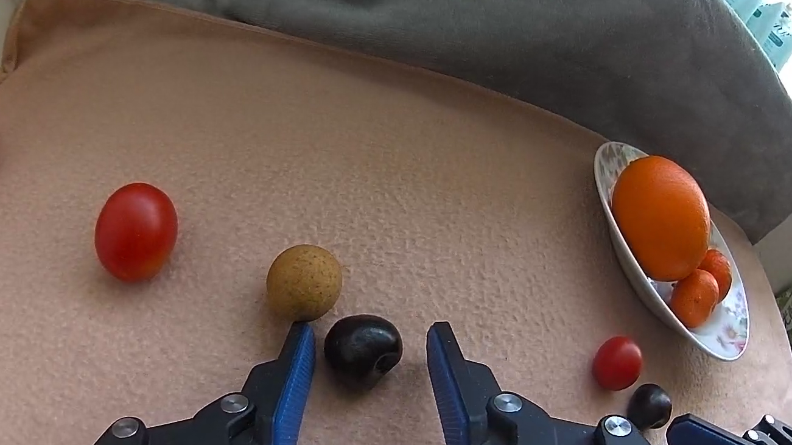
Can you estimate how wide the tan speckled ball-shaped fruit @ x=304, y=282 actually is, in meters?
Approximately 0.025 meters
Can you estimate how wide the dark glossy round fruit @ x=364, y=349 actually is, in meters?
Approximately 0.023 meters
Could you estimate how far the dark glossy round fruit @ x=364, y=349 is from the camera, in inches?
Approximately 4.3 inches
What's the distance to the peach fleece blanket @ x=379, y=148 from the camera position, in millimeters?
Approximately 186 millimeters
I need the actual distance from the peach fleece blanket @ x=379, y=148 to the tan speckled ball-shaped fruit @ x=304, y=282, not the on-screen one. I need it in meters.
Approximately 0.096 meters
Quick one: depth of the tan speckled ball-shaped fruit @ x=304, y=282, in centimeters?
Approximately 11.4 centimeters
